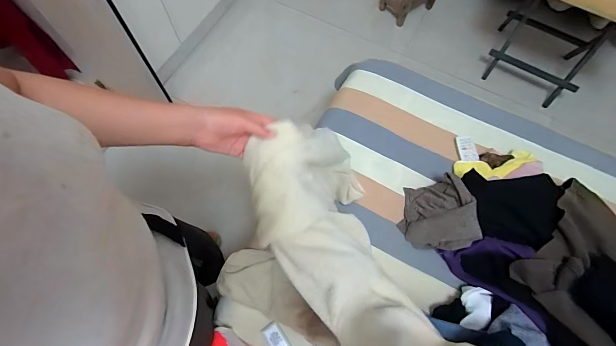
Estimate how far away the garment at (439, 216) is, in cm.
82.3
